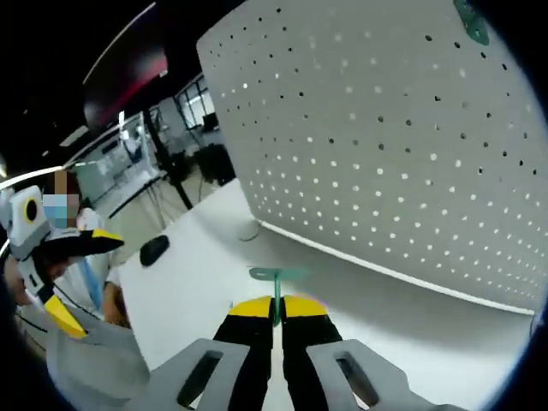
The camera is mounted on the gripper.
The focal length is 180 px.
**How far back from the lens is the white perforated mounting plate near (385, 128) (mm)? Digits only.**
124

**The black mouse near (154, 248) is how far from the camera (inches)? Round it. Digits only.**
14

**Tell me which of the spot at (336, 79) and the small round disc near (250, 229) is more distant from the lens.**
small round disc near (250, 229)

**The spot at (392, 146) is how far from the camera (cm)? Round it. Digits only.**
13

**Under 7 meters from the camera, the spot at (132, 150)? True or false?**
true

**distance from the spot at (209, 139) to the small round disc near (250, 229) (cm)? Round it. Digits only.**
253

